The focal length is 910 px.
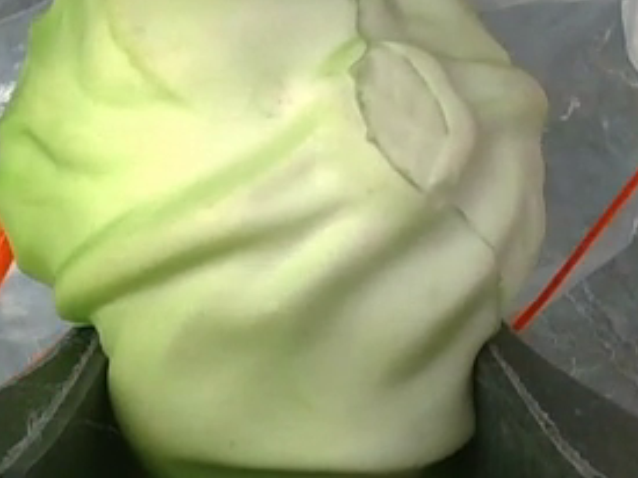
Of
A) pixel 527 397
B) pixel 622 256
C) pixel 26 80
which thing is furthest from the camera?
pixel 622 256

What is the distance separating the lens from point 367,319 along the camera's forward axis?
10.3 cm

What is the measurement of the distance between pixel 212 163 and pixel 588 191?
0.260 m

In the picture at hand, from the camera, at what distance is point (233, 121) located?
101mm

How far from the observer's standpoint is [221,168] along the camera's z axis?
0.331 feet

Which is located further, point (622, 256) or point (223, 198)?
point (622, 256)

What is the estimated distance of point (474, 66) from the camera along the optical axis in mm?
113

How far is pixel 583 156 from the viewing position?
33.7 cm

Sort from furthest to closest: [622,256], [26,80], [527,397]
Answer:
[622,256] → [26,80] → [527,397]

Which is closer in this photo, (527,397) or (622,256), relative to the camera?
(527,397)

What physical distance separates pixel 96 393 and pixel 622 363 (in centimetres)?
25.9

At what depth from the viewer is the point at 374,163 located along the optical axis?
0.099 meters

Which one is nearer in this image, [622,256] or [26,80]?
[26,80]

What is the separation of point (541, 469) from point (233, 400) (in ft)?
0.119

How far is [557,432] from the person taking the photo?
88mm

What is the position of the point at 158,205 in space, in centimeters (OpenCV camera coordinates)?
(-1.8, -0.4, 10.2)

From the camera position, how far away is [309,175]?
9.9 cm

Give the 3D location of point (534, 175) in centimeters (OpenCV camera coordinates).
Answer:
(2.7, -0.8, 11.6)

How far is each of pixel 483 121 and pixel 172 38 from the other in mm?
39

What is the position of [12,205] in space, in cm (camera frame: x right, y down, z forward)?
(-4.0, -0.4, 11.7)

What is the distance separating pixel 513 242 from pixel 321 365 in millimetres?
28

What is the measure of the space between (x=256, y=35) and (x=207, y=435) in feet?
0.152

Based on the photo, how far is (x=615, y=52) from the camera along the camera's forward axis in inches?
13.48
